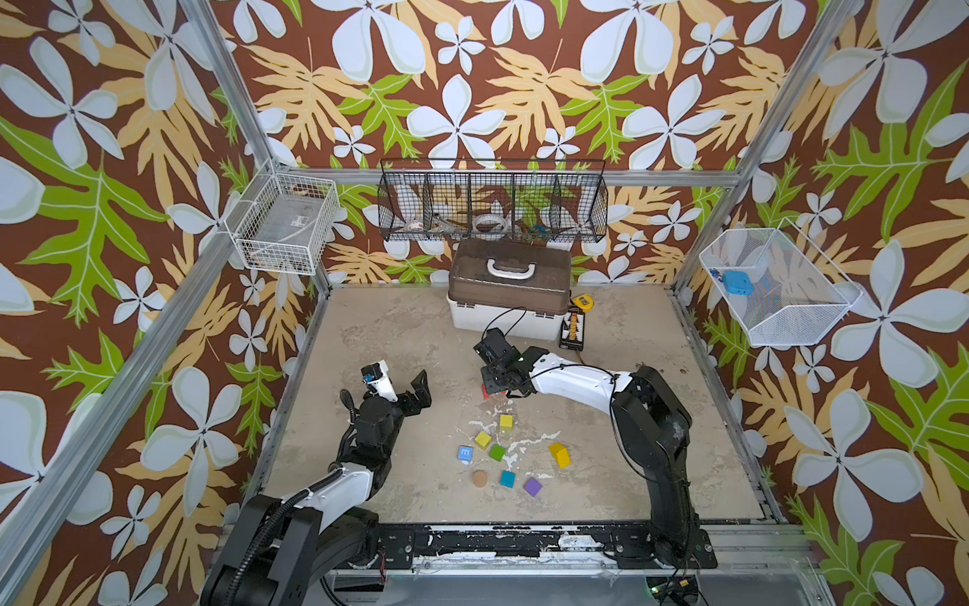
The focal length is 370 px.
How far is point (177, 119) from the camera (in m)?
0.663
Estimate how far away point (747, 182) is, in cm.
95.0
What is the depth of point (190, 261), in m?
0.693
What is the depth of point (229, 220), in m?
0.777
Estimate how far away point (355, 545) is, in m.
0.621
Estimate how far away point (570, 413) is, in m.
0.951
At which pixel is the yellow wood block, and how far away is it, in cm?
(561, 454), 86.6 cm
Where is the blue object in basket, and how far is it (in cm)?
(738, 282), 86.9 cm
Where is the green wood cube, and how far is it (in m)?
(497, 452), 0.887 m
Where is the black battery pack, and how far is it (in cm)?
(572, 337), 107.6 cm
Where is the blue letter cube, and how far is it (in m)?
(465, 453), 0.868 m
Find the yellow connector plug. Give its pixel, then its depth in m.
(583, 301), 1.159 m
